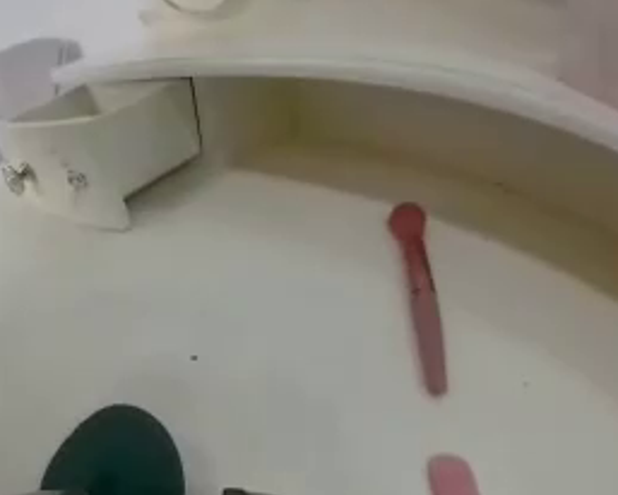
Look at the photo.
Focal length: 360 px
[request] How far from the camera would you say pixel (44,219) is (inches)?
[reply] 9 in
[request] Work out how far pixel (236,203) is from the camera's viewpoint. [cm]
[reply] 25 cm
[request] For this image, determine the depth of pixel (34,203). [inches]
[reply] 9 in
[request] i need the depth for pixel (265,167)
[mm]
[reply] 289 mm
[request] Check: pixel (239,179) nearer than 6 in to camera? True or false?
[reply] false
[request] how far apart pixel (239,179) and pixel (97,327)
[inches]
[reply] 6 in
